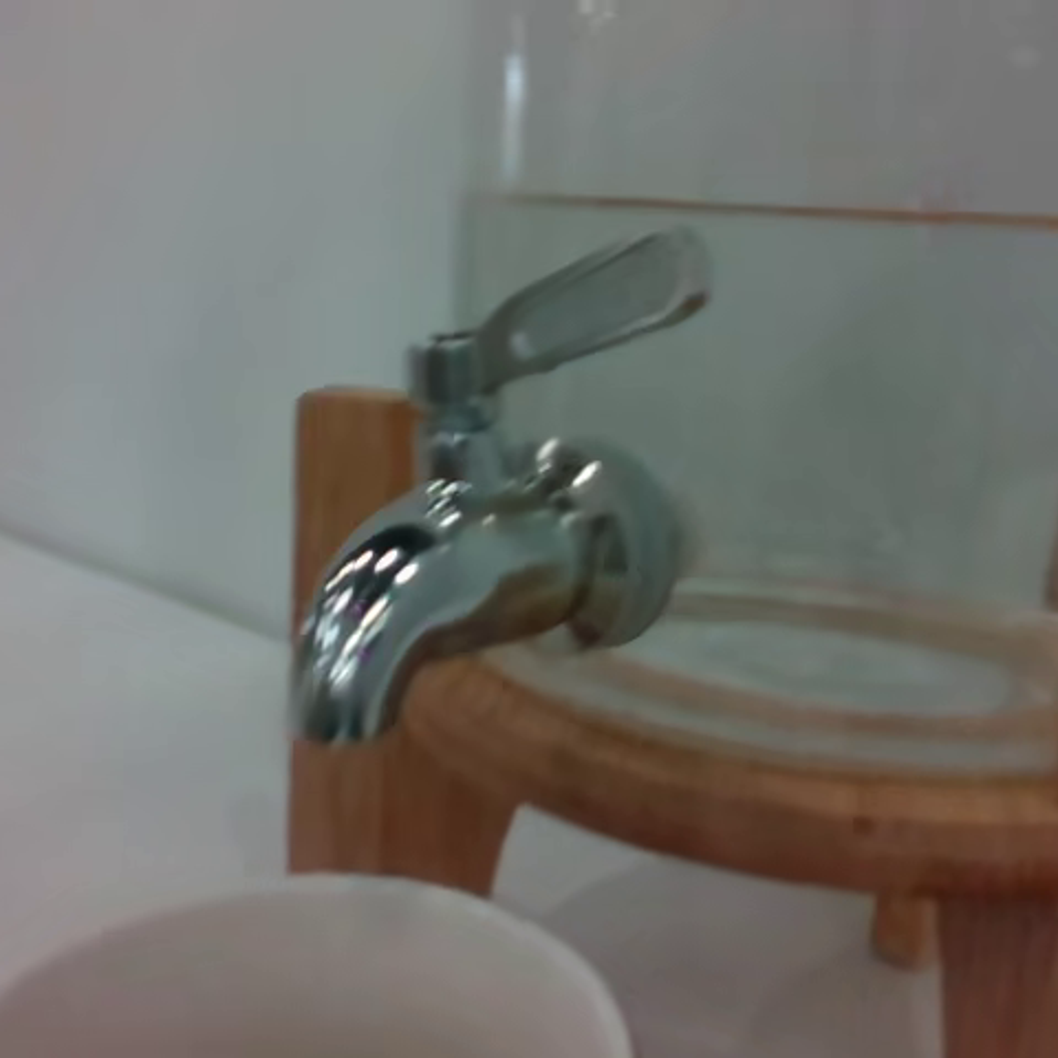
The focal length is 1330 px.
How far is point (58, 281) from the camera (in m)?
0.635
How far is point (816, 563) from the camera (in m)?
0.201
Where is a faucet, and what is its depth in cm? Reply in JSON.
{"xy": [516, 541], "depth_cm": 18.9}
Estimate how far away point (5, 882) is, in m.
0.364
